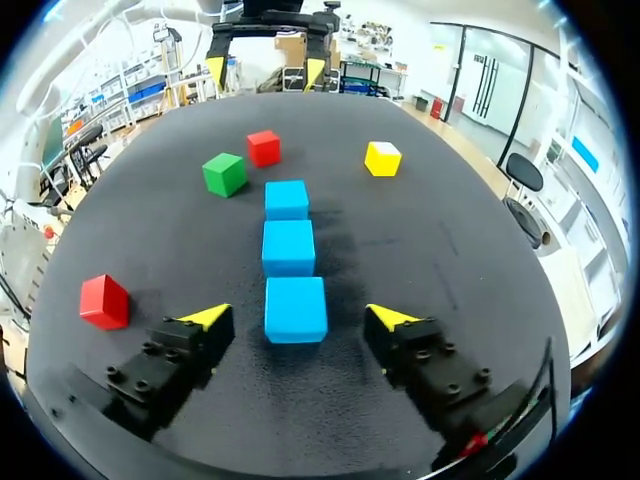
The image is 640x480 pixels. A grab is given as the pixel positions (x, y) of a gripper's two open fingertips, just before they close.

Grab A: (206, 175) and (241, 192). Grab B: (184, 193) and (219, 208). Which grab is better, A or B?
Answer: A

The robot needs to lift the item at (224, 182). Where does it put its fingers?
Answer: [[198, 200], [246, 163]]

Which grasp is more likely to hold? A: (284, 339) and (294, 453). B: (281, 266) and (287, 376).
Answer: B

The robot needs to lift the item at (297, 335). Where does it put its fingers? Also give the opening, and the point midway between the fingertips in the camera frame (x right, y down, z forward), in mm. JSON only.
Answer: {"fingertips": [[251, 315], [339, 316]], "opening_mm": 52, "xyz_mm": [-6, 50, 117]}

